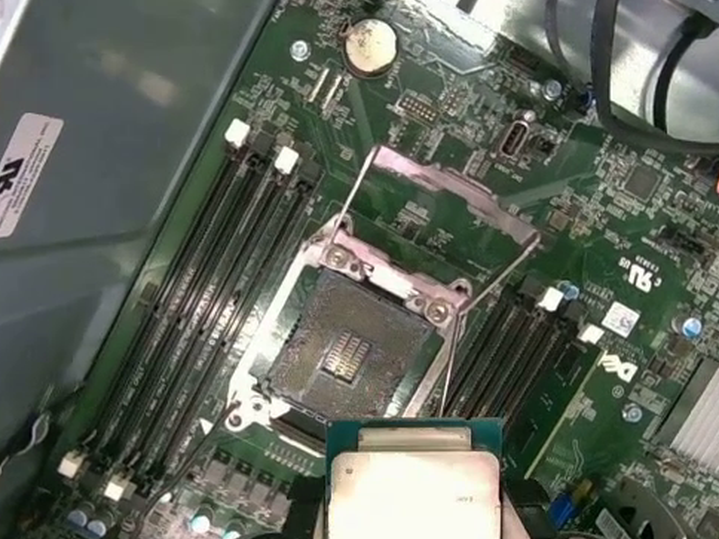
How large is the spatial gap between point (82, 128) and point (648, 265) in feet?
0.71

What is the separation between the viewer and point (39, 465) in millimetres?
253

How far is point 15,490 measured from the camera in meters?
0.24

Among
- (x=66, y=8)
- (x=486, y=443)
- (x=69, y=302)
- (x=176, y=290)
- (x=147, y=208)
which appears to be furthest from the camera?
(x=176, y=290)

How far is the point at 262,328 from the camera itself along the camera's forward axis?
24.5cm

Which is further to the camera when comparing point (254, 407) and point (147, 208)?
point (254, 407)

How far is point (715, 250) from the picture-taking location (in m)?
0.24

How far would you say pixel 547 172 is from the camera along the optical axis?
0.783ft

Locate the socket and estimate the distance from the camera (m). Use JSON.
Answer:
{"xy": [351, 349], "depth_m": 0.246}

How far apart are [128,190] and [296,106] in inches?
3.00

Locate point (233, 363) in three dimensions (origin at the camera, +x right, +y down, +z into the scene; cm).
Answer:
(-5.2, 3.9, 24.8)

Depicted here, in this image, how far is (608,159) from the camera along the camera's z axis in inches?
9.36

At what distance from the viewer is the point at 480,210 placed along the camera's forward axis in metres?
0.24

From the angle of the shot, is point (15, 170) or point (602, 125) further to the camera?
point (602, 125)

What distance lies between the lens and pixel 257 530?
0.26 m

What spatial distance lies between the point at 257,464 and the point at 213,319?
6.6cm

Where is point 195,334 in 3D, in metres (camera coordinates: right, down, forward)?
(-0.067, 0.027, 0.242)

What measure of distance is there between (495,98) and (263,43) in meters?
0.10
